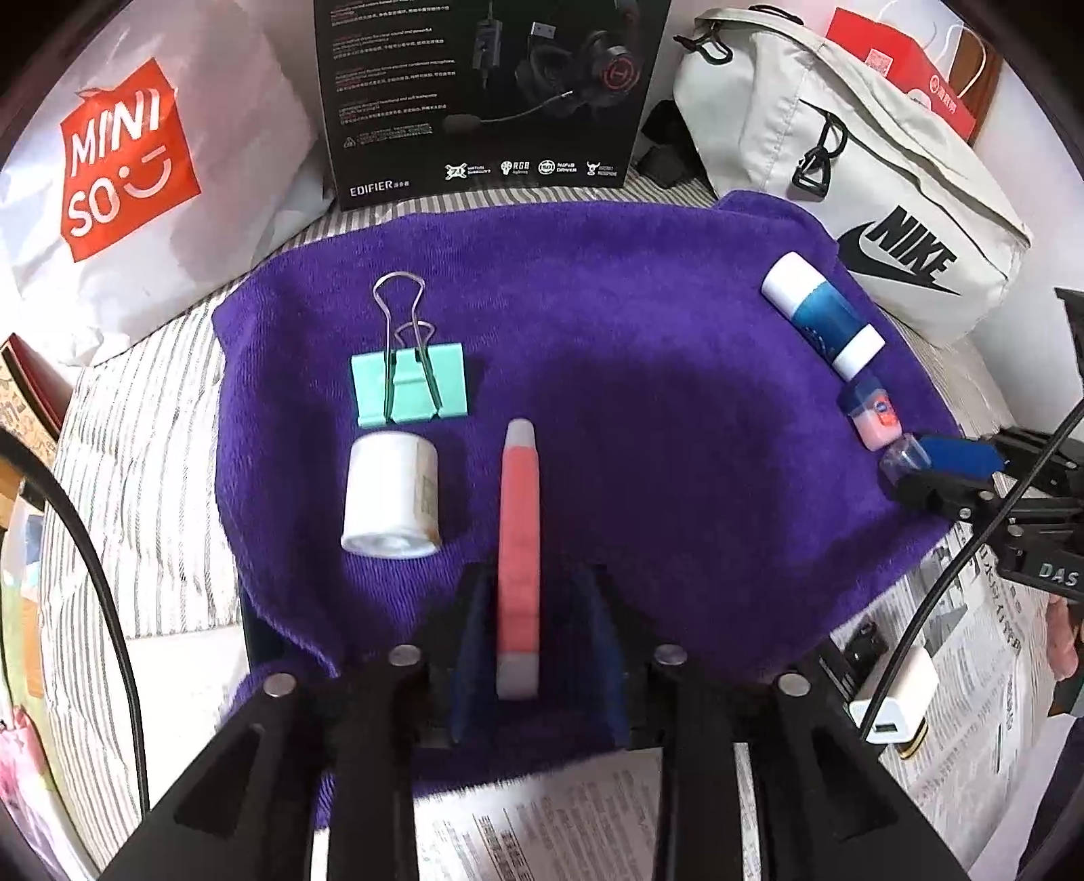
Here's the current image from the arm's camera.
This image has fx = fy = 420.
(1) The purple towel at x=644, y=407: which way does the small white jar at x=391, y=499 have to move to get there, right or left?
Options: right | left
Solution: right
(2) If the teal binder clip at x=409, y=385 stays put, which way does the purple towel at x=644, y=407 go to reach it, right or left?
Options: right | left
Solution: left
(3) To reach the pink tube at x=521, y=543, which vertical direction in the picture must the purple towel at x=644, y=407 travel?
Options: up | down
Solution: down
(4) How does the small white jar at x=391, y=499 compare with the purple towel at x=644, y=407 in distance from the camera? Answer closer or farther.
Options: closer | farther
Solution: closer
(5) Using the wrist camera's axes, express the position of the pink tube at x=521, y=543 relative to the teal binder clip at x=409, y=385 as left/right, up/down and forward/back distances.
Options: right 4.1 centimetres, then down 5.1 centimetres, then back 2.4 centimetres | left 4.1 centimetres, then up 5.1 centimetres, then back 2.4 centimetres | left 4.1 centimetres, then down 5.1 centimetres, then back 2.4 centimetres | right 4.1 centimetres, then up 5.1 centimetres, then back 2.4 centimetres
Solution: right 4.1 centimetres, then down 5.1 centimetres, then back 2.4 centimetres
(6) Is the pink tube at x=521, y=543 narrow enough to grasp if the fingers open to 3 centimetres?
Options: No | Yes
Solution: Yes
